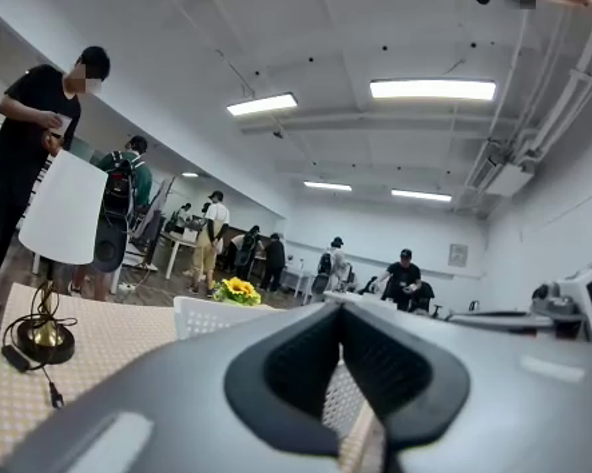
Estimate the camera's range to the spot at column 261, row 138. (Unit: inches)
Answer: 165.2
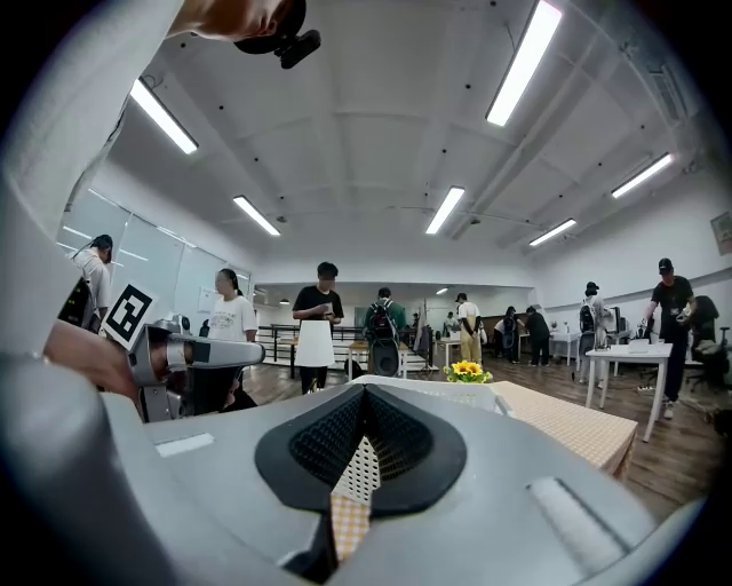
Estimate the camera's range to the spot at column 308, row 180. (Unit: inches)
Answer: 105.0
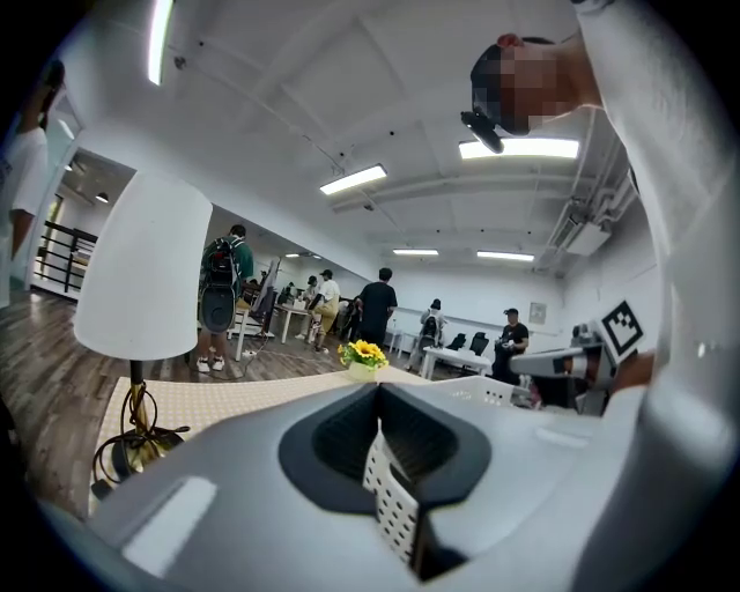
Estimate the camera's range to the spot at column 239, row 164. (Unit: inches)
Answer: 84.1
